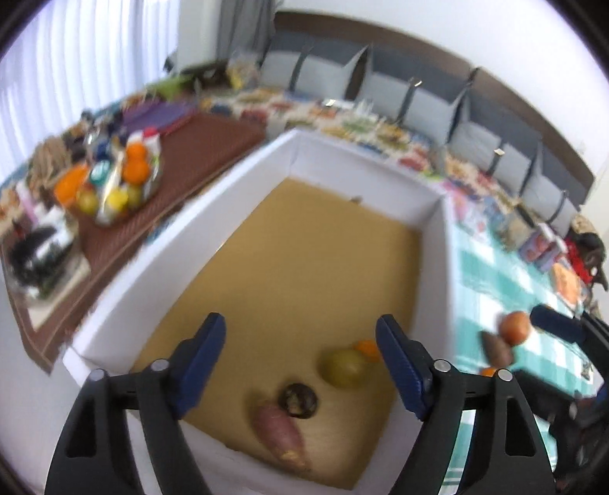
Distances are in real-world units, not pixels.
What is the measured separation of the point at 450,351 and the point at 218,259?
30.7 centimetres

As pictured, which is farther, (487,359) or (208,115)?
(208,115)

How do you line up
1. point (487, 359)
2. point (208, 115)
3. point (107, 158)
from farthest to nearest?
point (208, 115) > point (107, 158) > point (487, 359)

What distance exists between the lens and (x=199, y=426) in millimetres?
182

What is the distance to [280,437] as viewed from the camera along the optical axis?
17.0 cm

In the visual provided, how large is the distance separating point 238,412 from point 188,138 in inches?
31.94

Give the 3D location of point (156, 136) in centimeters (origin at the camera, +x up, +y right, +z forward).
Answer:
(34.1, -44.4, 56.7)

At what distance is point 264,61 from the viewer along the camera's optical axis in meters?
1.102

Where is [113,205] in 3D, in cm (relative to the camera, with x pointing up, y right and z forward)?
(8.9, -38.8, 36.8)

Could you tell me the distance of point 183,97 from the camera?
1061 mm

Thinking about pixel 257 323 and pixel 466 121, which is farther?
pixel 466 121

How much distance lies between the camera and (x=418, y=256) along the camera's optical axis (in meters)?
0.392

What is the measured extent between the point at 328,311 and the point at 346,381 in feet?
0.327

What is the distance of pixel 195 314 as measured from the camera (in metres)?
0.264

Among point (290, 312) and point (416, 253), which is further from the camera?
point (416, 253)

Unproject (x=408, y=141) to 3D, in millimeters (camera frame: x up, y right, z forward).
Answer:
(505, 494, 981)

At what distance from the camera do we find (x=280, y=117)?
897 mm

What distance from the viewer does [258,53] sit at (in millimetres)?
1103

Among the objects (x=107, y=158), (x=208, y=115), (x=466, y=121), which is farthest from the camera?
(x=466, y=121)

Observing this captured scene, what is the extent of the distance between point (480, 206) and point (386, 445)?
92.1 centimetres

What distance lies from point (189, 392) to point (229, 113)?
1.130 meters

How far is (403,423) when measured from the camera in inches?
6.98

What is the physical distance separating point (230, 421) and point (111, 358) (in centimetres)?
14.3
